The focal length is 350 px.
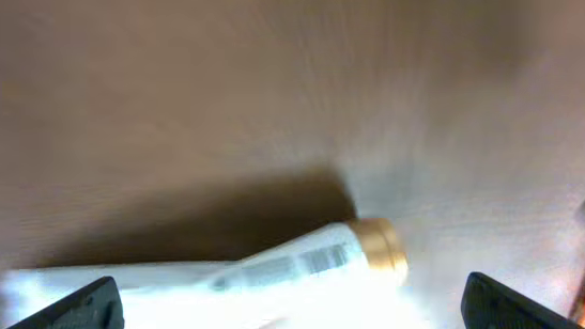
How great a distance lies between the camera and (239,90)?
0.20 meters

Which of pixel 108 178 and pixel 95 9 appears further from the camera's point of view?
pixel 108 178

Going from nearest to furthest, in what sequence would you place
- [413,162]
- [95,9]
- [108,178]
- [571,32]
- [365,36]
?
[95,9] → [108,178] → [365,36] → [413,162] → [571,32]

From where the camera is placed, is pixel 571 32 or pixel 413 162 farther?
pixel 571 32

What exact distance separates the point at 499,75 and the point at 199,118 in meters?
0.23

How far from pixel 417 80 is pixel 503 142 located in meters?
0.11

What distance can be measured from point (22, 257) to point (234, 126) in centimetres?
13.5

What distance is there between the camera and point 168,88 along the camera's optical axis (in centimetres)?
18.8

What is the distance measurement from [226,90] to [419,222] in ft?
0.62

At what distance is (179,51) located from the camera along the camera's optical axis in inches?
7.28

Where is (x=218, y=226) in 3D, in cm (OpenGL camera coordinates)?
(-4.7, -4.0, -22.1)

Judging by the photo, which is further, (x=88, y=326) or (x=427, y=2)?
(x=427, y=2)

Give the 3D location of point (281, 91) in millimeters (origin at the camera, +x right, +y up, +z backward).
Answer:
(-6, 44, -211)

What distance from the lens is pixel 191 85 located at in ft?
0.63

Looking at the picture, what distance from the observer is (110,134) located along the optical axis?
0.18 meters

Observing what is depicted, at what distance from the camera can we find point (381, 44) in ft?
0.74

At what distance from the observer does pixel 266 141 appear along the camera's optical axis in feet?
0.71

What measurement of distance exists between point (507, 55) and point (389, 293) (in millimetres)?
214

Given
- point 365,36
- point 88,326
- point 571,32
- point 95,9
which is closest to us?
point 88,326

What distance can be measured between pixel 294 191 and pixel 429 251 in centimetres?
14.5

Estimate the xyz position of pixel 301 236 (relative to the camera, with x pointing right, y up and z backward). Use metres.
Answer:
(0.006, -0.051, -0.247)

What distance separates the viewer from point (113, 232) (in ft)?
0.65

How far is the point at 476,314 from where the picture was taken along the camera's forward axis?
0.287 feet
